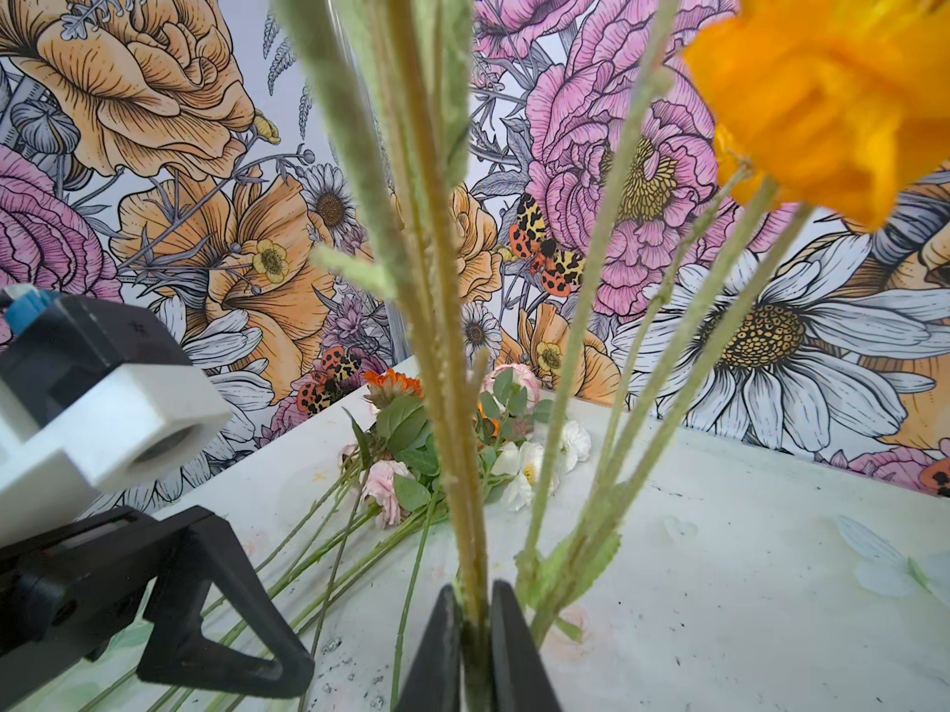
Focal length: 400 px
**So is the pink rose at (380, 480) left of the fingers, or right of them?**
left

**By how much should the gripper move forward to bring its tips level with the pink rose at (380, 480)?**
30.5 centimetres

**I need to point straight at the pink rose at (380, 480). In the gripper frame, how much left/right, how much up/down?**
left by 10.5 centimetres, down by 22.4 centimetres

